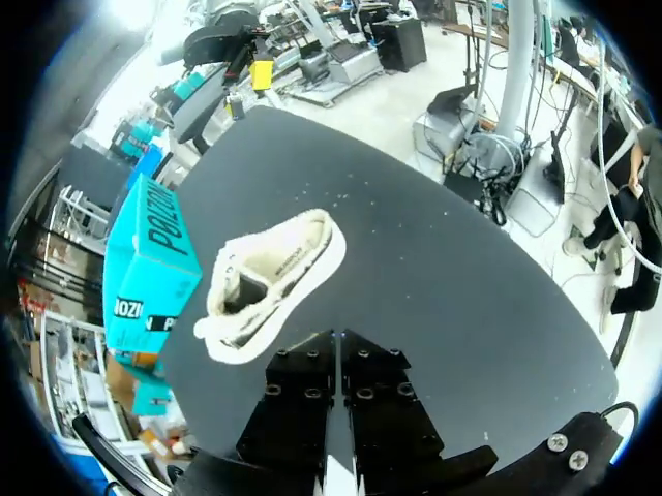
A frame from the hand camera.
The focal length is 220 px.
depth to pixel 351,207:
0.31 meters
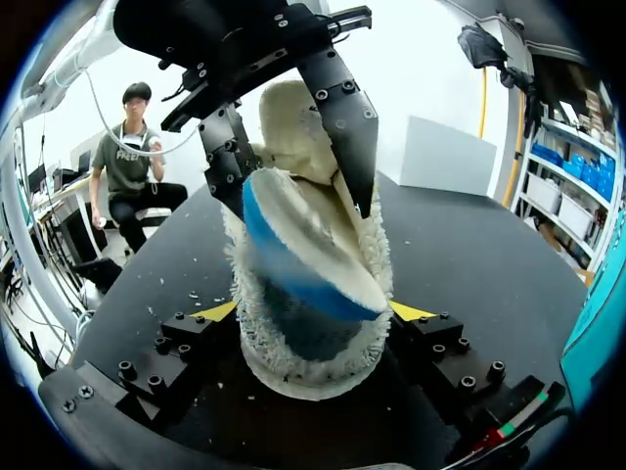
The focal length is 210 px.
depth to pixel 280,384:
0.07 meters
